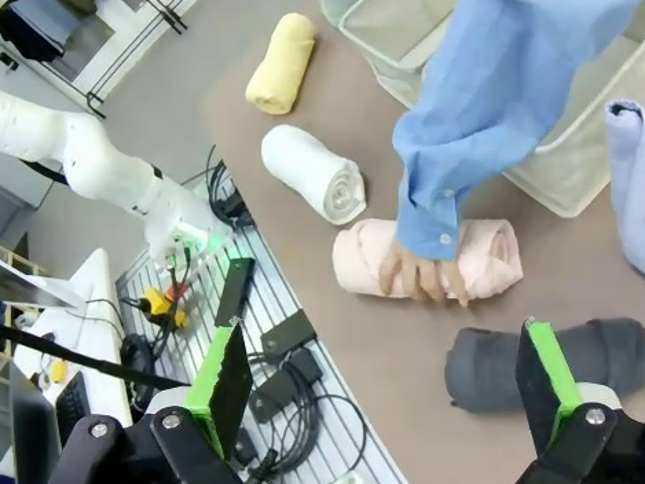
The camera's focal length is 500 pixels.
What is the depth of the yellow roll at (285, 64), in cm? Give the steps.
Actual span ≈ 8.6 cm
Edge pixels: (265, 54), (305, 74)
Span in pixels = √((305 - 265)² + (74 - 54)²) = 45 px
Distance from the camera = focal length × actual span / span in pixels = 500 × 8.6 / 45 = 95.6 cm
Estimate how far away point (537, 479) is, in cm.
7.6
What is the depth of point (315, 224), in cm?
76.2
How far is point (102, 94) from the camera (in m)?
3.96
